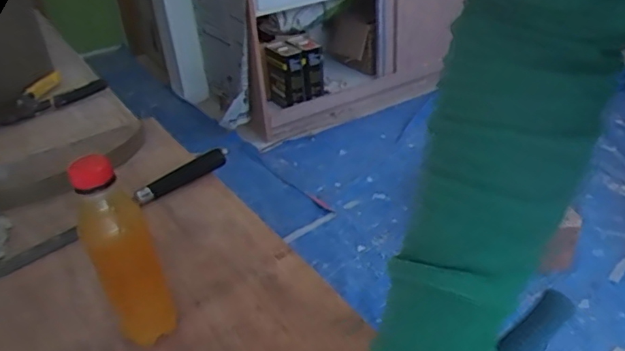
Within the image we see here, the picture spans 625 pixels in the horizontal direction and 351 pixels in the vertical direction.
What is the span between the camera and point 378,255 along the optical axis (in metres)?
1.430

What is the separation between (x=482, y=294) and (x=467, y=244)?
2.8 centimetres

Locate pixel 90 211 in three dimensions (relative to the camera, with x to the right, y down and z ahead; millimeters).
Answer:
(-163, 26, 384)

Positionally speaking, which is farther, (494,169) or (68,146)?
(68,146)

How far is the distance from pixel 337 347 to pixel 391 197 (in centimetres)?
127.1

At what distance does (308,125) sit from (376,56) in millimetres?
435

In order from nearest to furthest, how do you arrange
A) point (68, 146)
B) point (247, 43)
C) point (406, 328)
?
1. point (406, 328)
2. point (68, 146)
3. point (247, 43)

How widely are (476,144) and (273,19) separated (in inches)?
71.88

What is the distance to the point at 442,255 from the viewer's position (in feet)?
0.961

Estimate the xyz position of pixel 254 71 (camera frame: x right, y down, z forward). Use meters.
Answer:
(-0.214, -0.384, 1.967)

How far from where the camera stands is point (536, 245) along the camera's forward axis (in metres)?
0.305

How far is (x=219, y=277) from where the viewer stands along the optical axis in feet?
1.748

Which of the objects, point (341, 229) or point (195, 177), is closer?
point (195, 177)

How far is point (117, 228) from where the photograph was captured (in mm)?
400

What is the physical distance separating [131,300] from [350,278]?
1016 mm

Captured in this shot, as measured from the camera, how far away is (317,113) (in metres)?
2.179

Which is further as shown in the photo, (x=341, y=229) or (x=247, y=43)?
(x=247, y=43)

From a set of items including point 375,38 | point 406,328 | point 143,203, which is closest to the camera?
point 406,328

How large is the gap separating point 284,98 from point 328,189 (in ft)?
1.644

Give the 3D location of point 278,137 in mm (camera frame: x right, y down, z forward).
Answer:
(-133, -151, 2092)

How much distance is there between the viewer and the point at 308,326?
46.7 cm

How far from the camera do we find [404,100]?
2317 mm

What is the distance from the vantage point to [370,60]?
2292 millimetres
